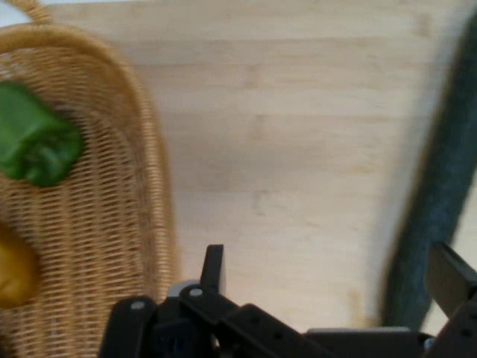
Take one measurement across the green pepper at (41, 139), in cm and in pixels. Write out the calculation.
True size ≈ 7.1 cm
Opposite edges: (41, 102), (41, 186)
Size in the image = 186 - 102 = 84 px
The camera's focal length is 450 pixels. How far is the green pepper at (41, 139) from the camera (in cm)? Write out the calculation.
Distance from the camera = focal length × true size / size in the image = 450 × 7.1 / 84 = 38.0 cm
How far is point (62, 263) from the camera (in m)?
0.384
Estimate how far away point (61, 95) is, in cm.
41.3
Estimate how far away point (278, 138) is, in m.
0.393
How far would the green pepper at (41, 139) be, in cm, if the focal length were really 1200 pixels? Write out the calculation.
Distance from the camera = focal length × true size / size in the image = 1200 × 7.1 / 84 = 101.4 cm
